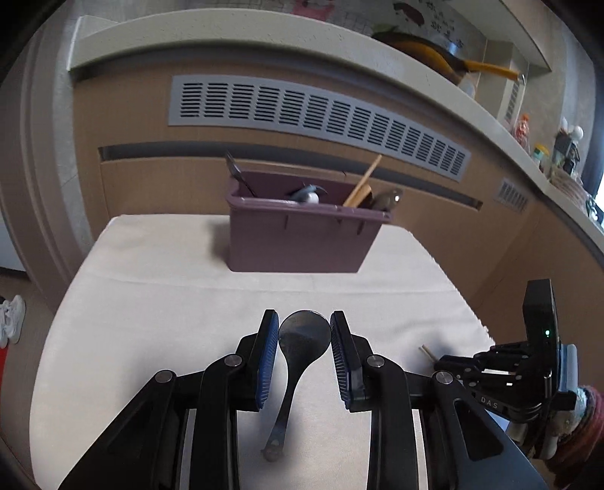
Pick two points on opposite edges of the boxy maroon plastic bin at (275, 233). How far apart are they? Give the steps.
True span ≈ 12.5 cm
Edges: (307, 272), (309, 177)
Span in pixels = √((309 - 307)² + (272 - 177)²) = 95 px
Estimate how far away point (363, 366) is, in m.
0.08
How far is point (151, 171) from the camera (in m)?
0.30
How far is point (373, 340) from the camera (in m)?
0.24
